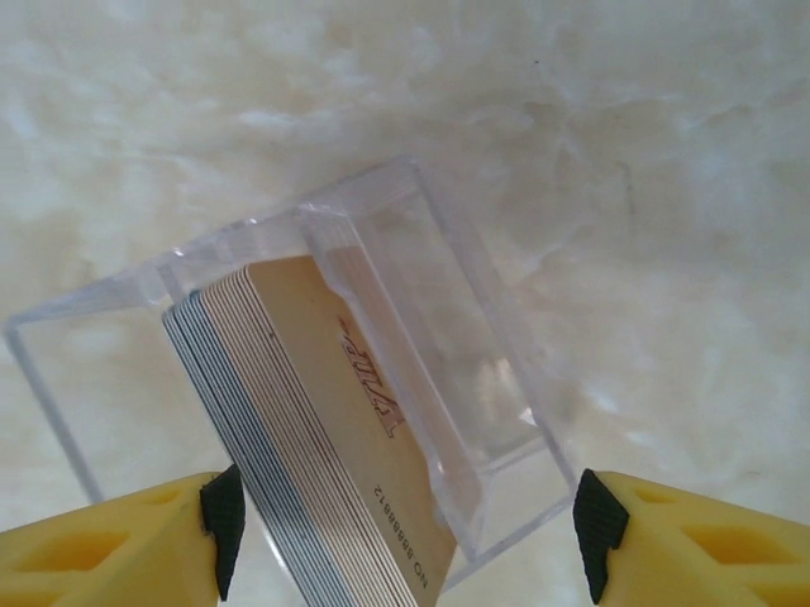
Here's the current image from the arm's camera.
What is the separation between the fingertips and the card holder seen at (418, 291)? It measures 9.2 centimeters.
